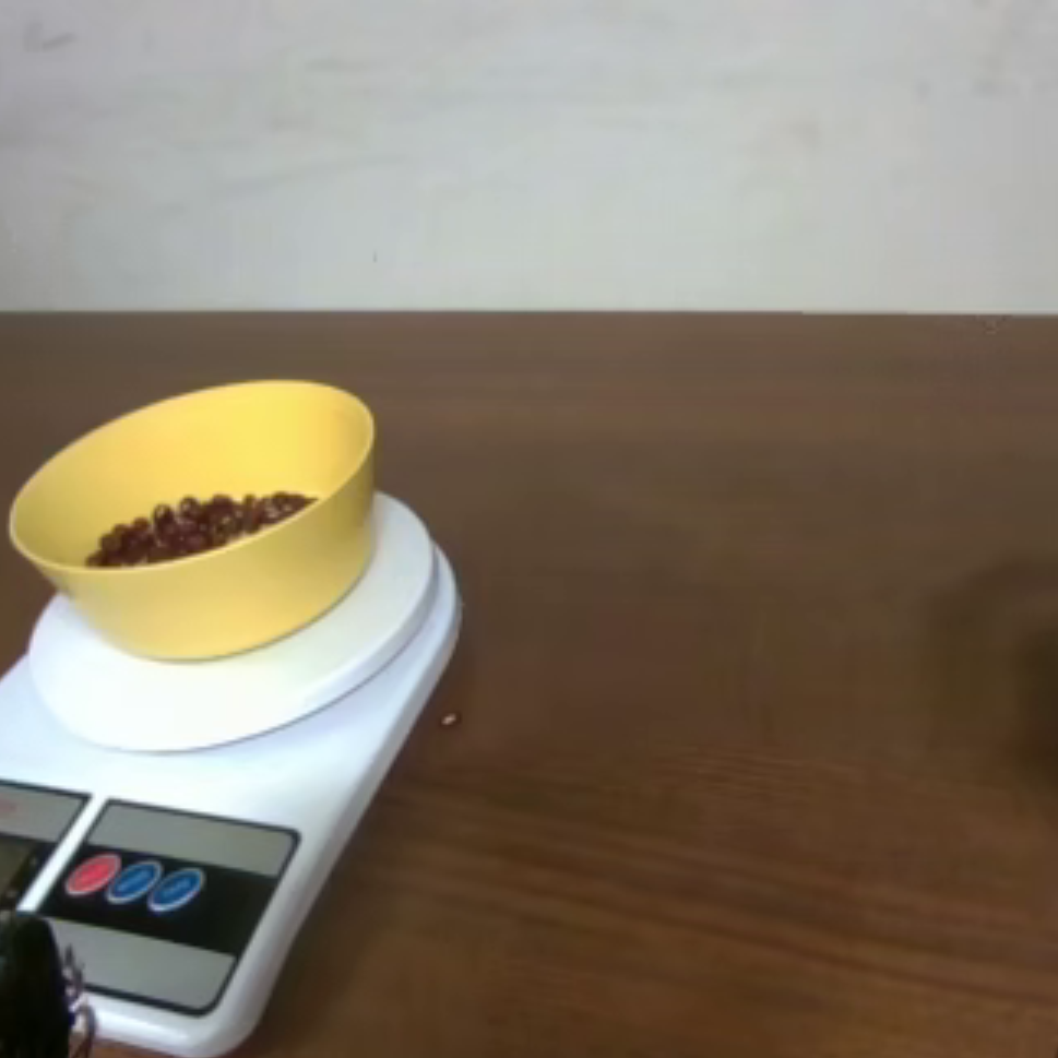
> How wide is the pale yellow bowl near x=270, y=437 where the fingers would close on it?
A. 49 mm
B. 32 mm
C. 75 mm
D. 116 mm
D. 116 mm
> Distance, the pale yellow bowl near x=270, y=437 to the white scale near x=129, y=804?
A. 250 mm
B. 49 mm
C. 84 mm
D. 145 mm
D. 145 mm
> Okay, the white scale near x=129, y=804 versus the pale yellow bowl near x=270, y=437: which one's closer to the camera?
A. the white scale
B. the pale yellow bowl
A. the white scale
